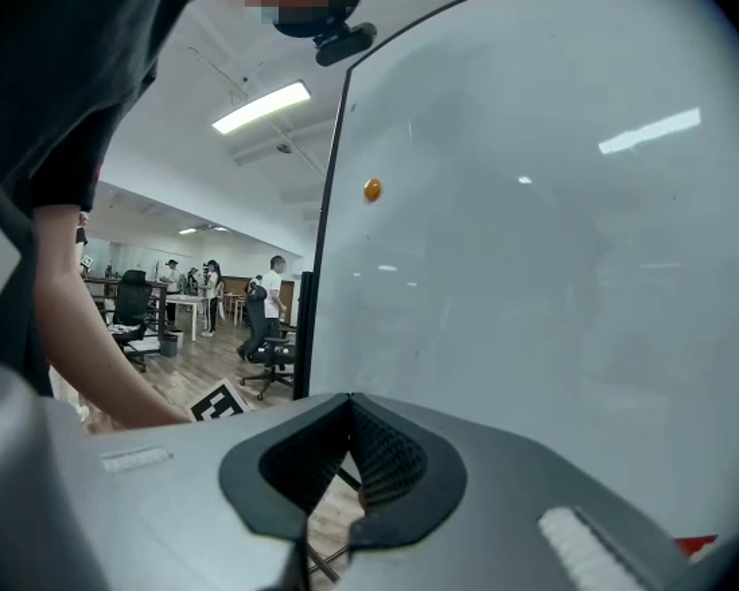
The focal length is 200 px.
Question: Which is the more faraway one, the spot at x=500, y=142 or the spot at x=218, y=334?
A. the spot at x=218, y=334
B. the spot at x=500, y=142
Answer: A. the spot at x=218, y=334

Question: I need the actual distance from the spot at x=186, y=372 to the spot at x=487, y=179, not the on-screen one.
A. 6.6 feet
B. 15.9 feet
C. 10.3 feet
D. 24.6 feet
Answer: C. 10.3 feet

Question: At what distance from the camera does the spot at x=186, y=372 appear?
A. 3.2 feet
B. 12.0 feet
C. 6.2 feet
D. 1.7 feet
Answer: C. 6.2 feet

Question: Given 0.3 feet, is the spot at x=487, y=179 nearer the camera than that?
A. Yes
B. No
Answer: B. No

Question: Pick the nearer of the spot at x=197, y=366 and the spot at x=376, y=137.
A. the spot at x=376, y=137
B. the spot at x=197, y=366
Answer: A. the spot at x=376, y=137

